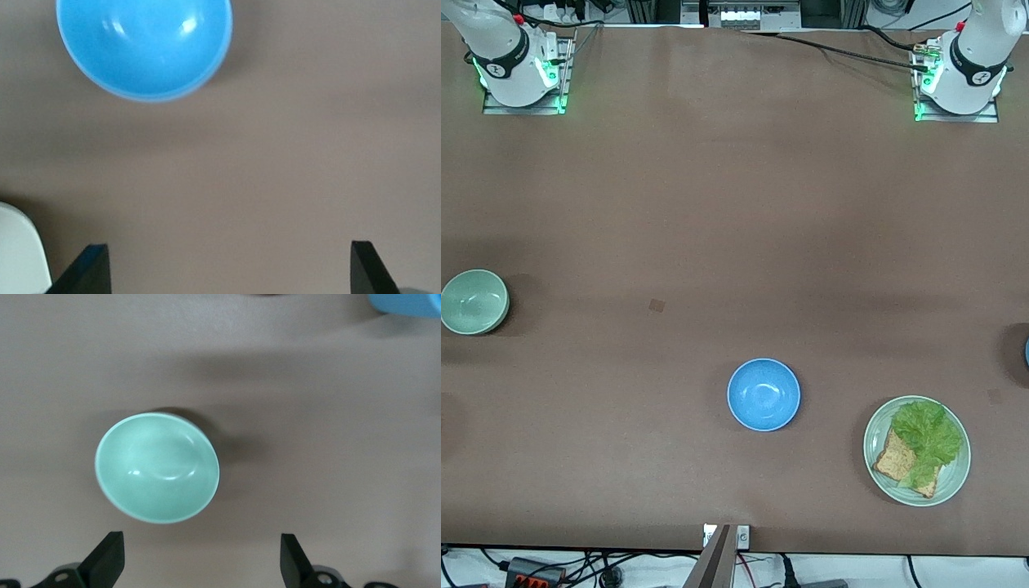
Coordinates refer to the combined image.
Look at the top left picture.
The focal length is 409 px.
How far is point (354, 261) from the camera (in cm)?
14.2
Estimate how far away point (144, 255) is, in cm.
44.8
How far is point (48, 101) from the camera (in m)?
0.39
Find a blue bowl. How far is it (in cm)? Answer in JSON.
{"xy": [144, 14], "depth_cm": 36.6}
